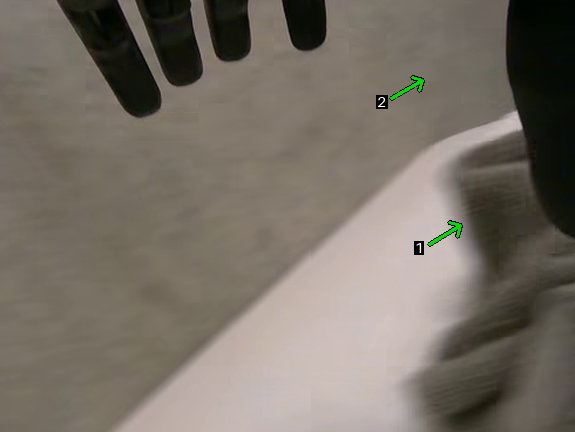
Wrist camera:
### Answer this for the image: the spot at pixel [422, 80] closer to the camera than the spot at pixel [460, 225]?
No.

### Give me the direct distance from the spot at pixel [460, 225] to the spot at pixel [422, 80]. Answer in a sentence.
Going straight from the spot at pixel [460, 225] to the spot at pixel [422, 80] covers 547 mm.

